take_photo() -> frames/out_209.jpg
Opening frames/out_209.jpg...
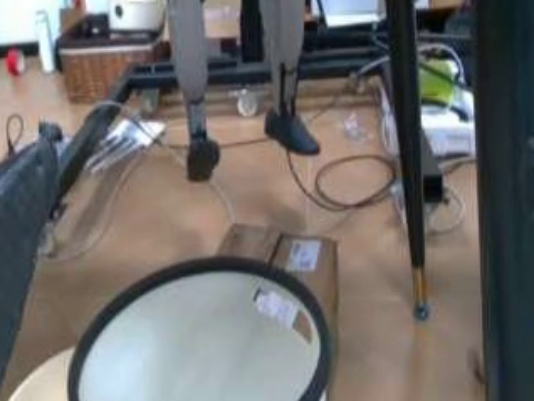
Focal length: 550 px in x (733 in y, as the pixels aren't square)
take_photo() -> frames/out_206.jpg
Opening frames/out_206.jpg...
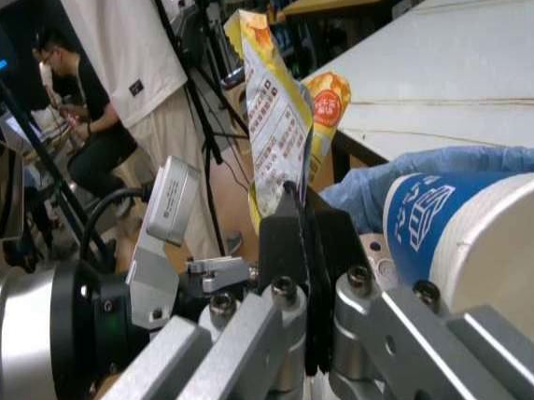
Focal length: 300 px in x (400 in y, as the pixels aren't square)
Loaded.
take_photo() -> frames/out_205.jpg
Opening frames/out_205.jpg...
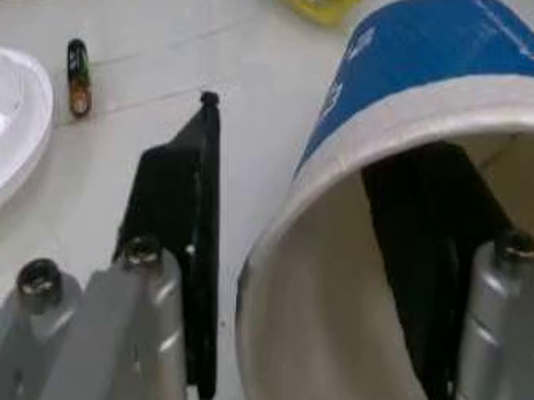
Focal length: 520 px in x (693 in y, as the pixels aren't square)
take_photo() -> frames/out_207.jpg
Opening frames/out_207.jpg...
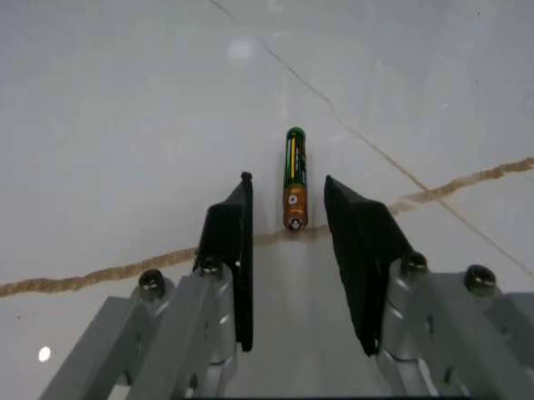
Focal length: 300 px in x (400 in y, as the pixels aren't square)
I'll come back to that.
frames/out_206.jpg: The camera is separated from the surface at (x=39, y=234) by 8.7 ft.
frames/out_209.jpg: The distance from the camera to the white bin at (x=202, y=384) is 2.0 ft.
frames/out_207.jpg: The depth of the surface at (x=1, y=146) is 0.5 ft.
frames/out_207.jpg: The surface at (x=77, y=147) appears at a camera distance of 0.5 ft.
